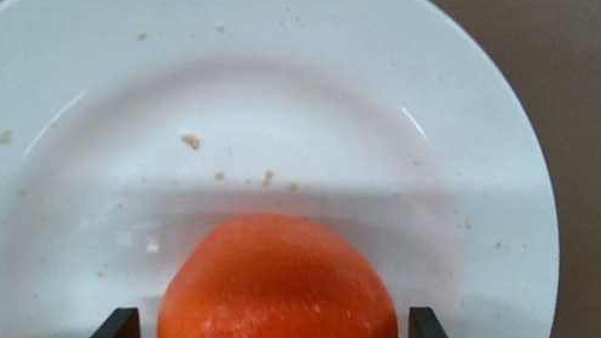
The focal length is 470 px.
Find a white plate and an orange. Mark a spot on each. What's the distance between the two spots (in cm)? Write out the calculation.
White plate: at (66, 197), depth ≈ 15.6 cm
Orange: at (278, 326), depth ≈ 12.0 cm
Gap in the image plane ≈ 7.9 cm
Depth gap = 15.6 - 12.0 = 3.6 cm
Straight-line distance = √(gap in the image plane² + depth gap²) = √(7.9² + 3.6²) = 8.7 cm
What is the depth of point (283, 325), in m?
0.121
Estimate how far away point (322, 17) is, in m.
0.146
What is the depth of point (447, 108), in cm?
15.9
